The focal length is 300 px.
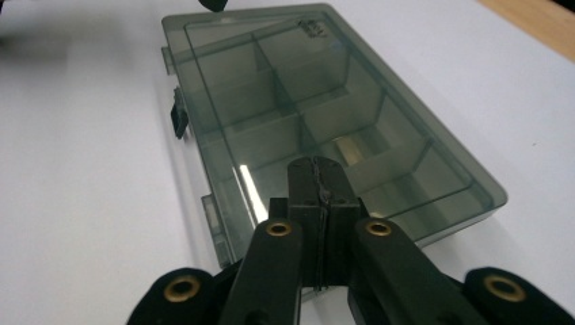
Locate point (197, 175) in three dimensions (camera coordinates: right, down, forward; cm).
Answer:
(-6.5, 0.9, 21.4)

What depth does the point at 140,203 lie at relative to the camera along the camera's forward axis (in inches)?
8.01

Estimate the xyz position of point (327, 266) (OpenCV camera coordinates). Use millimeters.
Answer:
(11, 28, 79)

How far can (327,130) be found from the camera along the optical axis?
20.9cm

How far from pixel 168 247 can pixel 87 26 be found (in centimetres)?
29.3

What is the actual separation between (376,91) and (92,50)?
0.956 ft

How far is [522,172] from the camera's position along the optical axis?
198 mm

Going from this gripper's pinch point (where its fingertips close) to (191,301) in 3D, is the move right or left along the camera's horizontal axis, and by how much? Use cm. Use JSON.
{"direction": "left", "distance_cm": 2.6}

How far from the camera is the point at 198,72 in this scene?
0.211 m

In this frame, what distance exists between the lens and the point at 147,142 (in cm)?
23.3

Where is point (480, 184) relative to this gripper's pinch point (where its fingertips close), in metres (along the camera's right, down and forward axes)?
(0.089, 0.005, 0.035)

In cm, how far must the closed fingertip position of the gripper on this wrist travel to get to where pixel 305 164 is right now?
1.2

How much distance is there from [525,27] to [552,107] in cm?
13.9

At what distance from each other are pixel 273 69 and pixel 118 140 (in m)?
0.137

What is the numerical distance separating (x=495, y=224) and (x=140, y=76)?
30.9 cm

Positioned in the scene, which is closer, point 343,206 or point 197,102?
point 343,206

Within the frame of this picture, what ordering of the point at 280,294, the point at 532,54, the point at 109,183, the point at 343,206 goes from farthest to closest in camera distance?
the point at 532,54, the point at 109,183, the point at 343,206, the point at 280,294

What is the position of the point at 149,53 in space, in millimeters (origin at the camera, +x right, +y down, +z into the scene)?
(-139, -110, 297)

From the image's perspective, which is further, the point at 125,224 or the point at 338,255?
the point at 125,224

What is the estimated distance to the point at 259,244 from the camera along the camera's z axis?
6.6cm

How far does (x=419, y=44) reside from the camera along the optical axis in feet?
0.915

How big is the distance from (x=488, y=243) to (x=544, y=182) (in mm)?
64

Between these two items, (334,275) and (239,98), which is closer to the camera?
(334,275)

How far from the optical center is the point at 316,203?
0.079 m

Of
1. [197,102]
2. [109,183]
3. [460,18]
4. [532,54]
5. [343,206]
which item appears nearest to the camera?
[343,206]

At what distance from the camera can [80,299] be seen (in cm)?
17.1

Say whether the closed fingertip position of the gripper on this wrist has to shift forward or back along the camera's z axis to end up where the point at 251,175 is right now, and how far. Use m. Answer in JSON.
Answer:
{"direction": "forward", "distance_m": 0.096}
